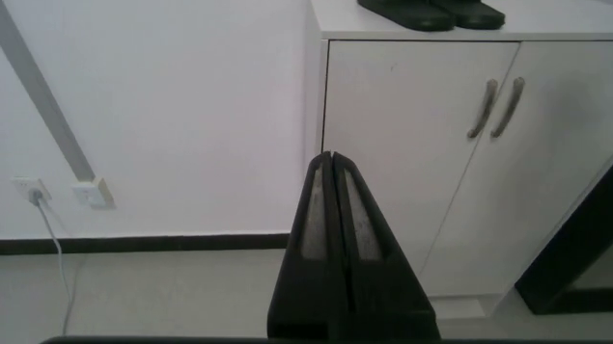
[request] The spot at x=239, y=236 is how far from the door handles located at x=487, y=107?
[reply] approx. 738 millimeters
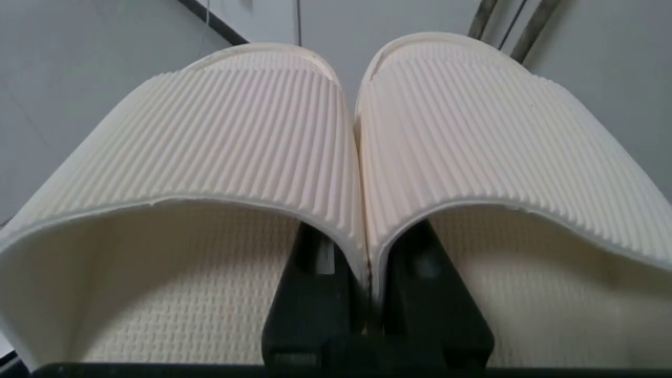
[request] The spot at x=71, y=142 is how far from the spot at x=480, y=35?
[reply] approx. 1185 millimeters
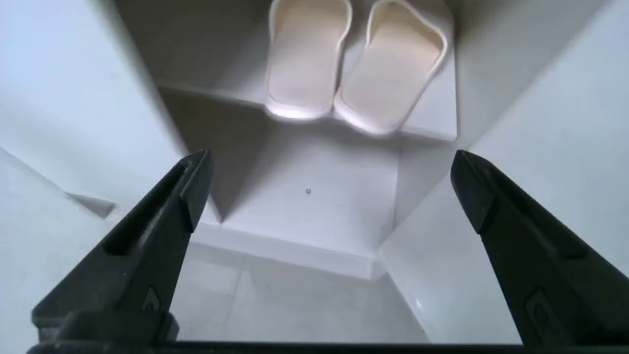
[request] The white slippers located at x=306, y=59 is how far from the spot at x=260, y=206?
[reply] approx. 249 millimeters
